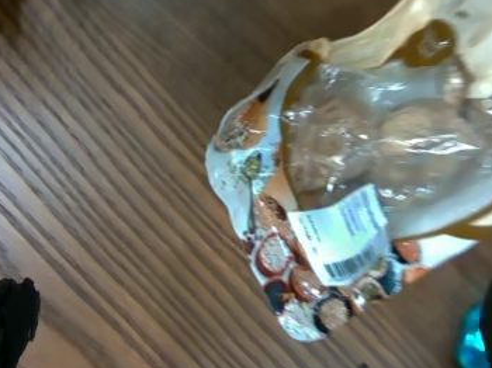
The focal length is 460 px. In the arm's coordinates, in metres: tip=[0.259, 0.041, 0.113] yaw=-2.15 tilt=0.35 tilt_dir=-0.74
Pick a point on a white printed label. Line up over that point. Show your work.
White printed label: at (339, 235)
Spot straight below the gripper: (241, 202)
Gap right in the picture ≈ 0.042 m
Gap up in the picture ≈ -0.015 m
Picture right, in the arm's axes = (cos(yaw), sin(yaw)) = (cos(-2.15), sin(-2.15)) = (-0.547, -0.837)
Picture up, in the arm's axes = (-sin(yaw), cos(yaw)) = (0.837, -0.547)
Move = gap right * picture right + gap up * picture up = 0.042 * (-0.547, -0.837) + (-0.015) * (0.837, -0.547) = (-0.036, -0.027) m
New position = tip + move = (0.259, 0.041) + (-0.036, -0.027) = (0.223, 0.014) m
Distance to move = sqrt((-0.036)^2 + (-0.027)^2) = 0.045 m
Lined up before the move (within 0.02 m)? 0.045 >= 0.02, so no
